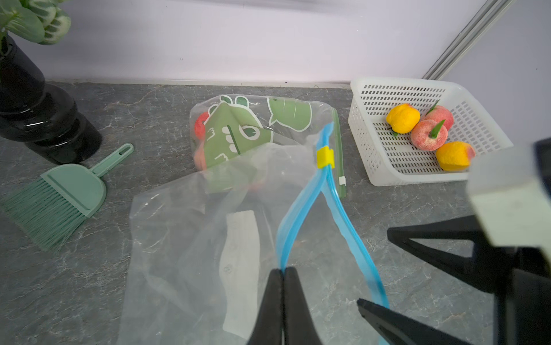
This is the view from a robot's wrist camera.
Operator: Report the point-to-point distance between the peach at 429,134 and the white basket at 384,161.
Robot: ~222 millimeters.
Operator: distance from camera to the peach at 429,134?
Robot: ~476 millimeters.
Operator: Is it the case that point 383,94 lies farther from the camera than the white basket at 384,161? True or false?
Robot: True.
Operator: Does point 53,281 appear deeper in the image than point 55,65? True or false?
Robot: False.
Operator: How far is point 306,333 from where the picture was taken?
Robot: ~61 millimeters.
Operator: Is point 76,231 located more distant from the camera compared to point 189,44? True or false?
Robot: False.
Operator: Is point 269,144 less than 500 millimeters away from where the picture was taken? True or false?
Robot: True.
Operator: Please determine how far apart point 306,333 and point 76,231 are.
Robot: ~433 millimeters.
